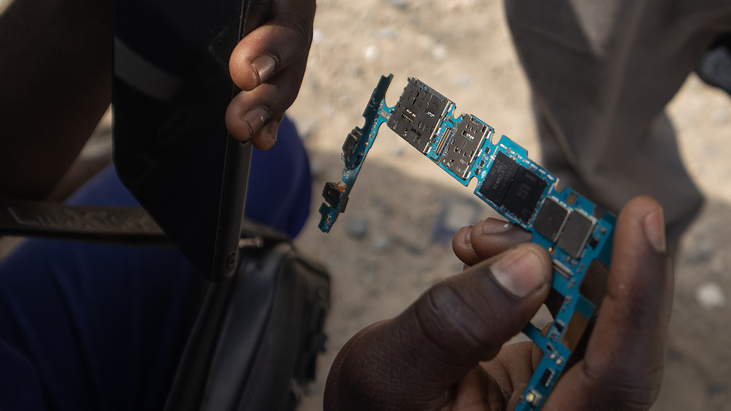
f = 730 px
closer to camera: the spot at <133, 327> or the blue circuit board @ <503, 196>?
the blue circuit board @ <503, 196>
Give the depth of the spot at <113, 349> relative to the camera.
approx. 31.6 centimetres
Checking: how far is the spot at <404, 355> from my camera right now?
approx. 20.3 centimetres
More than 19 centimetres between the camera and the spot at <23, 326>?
yes
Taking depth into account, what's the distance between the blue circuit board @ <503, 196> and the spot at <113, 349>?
approx. 20.0 centimetres
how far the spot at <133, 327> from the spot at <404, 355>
approx. 17.3 centimetres
